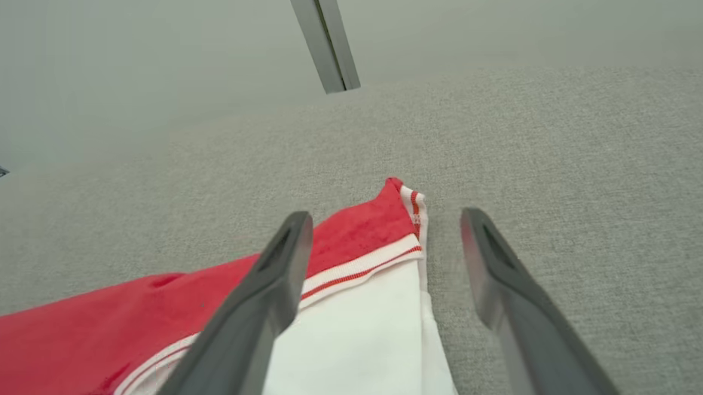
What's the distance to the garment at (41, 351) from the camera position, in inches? Somewhere near 9.1 in.
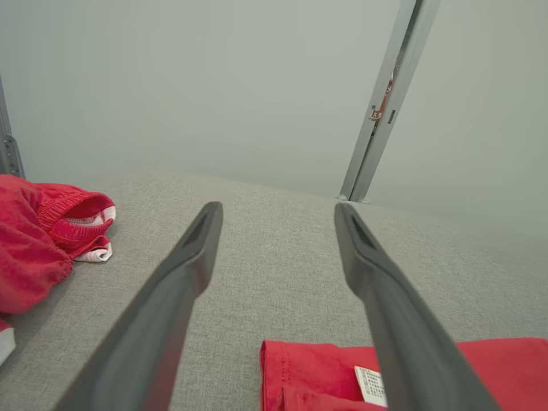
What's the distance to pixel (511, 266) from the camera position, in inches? Somewhere near 15.7 in.
